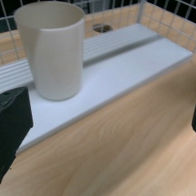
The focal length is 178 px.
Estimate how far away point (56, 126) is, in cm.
21.6
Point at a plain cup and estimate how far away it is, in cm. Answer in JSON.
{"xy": [50, 49], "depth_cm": 18.1}
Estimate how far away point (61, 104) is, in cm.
24.0
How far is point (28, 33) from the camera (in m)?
0.17
